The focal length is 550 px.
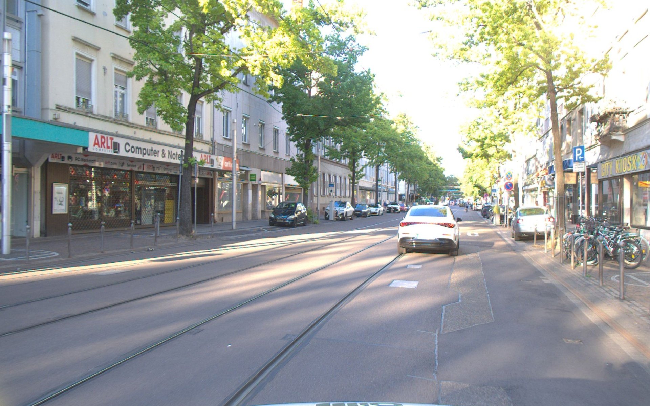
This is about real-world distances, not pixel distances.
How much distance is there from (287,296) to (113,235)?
16.6m

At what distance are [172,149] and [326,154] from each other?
3219 cm

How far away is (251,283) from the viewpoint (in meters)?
10.3

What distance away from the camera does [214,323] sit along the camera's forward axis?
6839mm

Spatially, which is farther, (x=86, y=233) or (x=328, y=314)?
(x=86, y=233)

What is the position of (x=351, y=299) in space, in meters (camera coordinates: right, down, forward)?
(0.33, 1.49, 8.56)

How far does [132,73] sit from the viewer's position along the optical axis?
21769mm

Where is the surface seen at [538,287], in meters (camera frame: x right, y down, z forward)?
(3.94, 1.58, 10.34)

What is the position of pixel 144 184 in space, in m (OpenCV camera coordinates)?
(-9.43, -0.73, 27.70)

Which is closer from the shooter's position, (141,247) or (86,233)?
(141,247)

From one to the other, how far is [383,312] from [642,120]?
67.8 ft

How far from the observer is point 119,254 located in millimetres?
16940

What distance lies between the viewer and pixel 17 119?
17.0 metres

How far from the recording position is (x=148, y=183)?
94.0 feet

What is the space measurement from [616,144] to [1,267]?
1014 inches

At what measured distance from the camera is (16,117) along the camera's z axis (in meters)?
17.0

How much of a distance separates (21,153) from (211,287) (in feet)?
48.6

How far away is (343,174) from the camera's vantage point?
238 ft

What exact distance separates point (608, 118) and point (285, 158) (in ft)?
94.0

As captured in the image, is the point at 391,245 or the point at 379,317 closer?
the point at 379,317

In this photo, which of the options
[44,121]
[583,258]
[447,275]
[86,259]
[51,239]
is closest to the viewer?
[447,275]

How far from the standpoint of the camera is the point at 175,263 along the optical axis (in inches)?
544

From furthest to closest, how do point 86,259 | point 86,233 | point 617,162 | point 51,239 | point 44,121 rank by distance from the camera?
1. point 617,162
2. point 86,233
3. point 51,239
4. point 44,121
5. point 86,259
